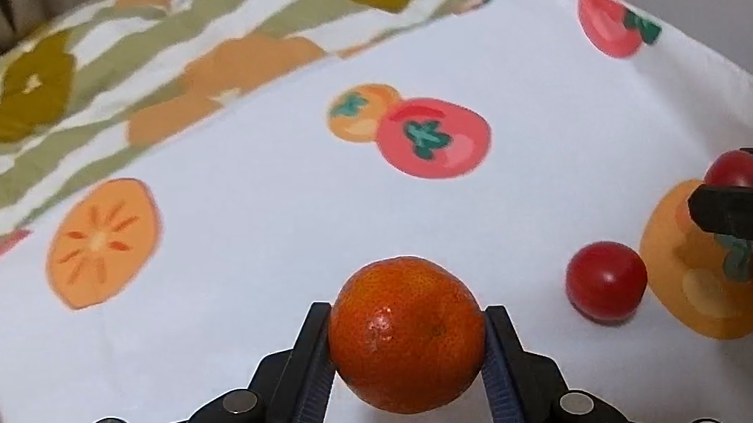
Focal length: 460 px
With the white cloth at x=264, y=340 as reference, camera depth of the orange mandarin: closer.
For the white cloth at x=264, y=340 to get to the orange mandarin, it must be dragged across the image to the right.
